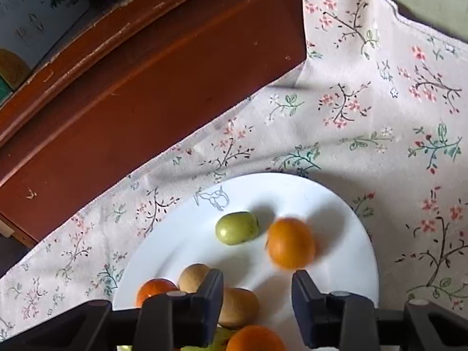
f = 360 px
If you slide a card upward over the picture from the bottom, which of the green fruit at (235,229) or the orange at (254,349) disappears later?
The green fruit.

In a y-up frame laid over the photo, is the y component of the offset vector from the orange at (254,349) toward the green fruit at (235,229) negative or positive?
Positive.

